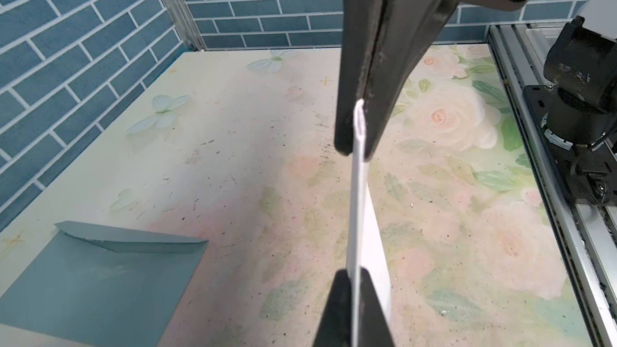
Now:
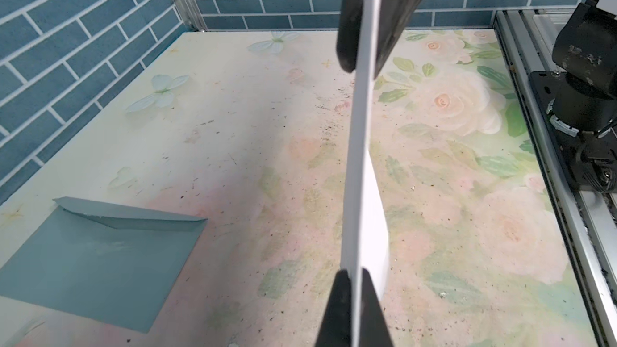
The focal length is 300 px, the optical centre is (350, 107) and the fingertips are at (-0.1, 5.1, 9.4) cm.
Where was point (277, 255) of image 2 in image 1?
[279, 276]
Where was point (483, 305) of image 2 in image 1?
[484, 322]
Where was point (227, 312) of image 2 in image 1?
[229, 336]
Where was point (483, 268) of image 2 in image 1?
[482, 285]
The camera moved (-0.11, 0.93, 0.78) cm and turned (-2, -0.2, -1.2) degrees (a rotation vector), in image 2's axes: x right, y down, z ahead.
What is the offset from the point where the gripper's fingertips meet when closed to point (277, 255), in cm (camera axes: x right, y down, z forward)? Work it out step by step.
In image 1: (279, 276)
Lens distortion: small
Corrected for the turn = (279, 276) rotated by (2, 0.2, 1.2) degrees = (278, 261)
Parallax in y = 261 - 255 = 6 px, too small to triangulate
Estimated depth ≈ 32.6 cm
Right of the camera ≈ -7.8 cm
Down from the camera ≈ 14.9 cm
From the fingertips = (right, down, depth) - fingertips = (-7.8, 14.9, 32.6) - (-0.1, 5.1, 9.4) = (-7.7, 9.8, 23.2) cm
Would closing now pinch that exact spot? no
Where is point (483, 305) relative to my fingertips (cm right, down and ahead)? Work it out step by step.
In image 1: (484, 322)
Lens distortion: small
Corrected for the turn = (484, 322) rotated by (2, 0.2, 1.2) degrees = (478, 310)
Parallax in x = 478 - 483 = -5 px, too small to triangulate
Estimated depth ≈ 27.5 cm
Right of the camera ≈ 12.3 cm
Down from the camera ≈ 16.8 cm
From the fingertips = (right, down, depth) - fingertips = (12.3, 16.8, 27.5) - (-0.1, 5.1, 9.4) = (12.4, 11.7, 18.1) cm
Would closing now pinch that exact spot? no
